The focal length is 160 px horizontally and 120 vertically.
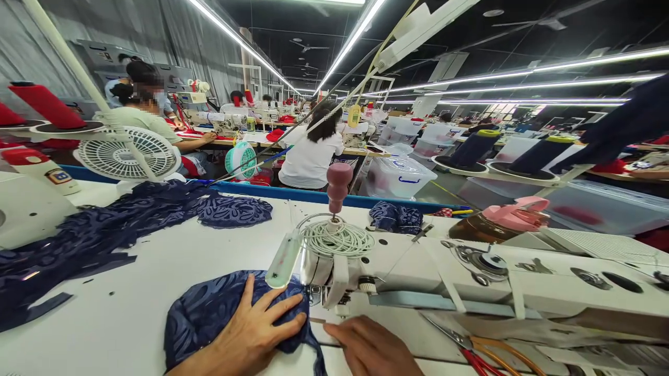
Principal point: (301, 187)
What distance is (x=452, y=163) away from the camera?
0.43 meters

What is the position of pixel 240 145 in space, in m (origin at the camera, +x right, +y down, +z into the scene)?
(-0.400, -0.367, 1.084)

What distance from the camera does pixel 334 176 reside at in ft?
0.40

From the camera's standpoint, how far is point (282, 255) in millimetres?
202

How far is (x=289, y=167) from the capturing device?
1.08m

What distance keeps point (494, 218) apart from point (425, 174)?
1097 millimetres

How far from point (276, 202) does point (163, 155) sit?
1.334ft

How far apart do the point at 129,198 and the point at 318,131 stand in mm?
872

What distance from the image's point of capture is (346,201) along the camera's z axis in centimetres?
66.4

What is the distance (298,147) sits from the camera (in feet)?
3.30

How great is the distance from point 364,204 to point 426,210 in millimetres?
284

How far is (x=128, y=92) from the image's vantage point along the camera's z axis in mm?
965

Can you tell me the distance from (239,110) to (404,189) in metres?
1.71

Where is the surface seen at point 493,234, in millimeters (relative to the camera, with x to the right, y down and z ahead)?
(515, 168, 440)

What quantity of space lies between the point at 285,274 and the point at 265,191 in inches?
22.41

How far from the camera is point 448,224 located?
633mm

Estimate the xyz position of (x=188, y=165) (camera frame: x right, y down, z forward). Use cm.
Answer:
(-90.3, -23.5, 131.9)

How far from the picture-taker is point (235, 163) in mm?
1030
